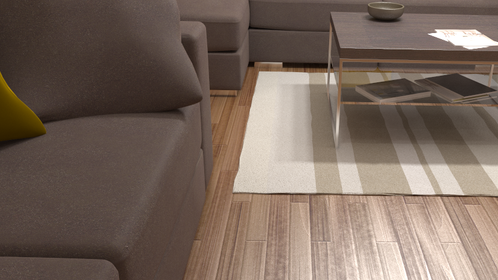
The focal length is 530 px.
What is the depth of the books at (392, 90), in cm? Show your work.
Endpoints: (355, 86), (430, 95)
Actual span ≈ 41.3 cm
Span in pixels = √((430 − 355)² + (95 − 86)²) = 76 px
Depth = focal length × actual span ÷ span in pixels = 530 × 41.3 ÷ 76 = 288.0 cm
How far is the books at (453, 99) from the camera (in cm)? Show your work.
Endpoints: (423, 87), (490, 92)
Actual span ≈ 37.6 cm
Span in pixels = √((490 − 423)² + (92 − 87)²) = 67 px
Depth = focal length × actual span ÷ span in pixels = 530 × 37.6 ÷ 67 = 297.4 cm
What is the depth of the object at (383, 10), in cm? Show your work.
Endpoints: (367, 9), (403, 12)
Actual span ≈ 21.9 cm
Span in pixels = √((403 − 367)² + (12 − 9)²) = 36 px
Depth = focal length × actual span ÷ span in pixels = 530 × 21.9 ÷ 36 = 322.4 cm
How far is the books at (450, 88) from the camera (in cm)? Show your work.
Endpoints: (415, 81), (495, 91)
Actual span ≈ 45.2 cm
Span in pixels = √((495 − 415)² + (91 − 81)²) = 81 px
Depth = focal length × actual span ÷ span in pixels = 530 × 45.2 ÷ 81 = 295.8 cm
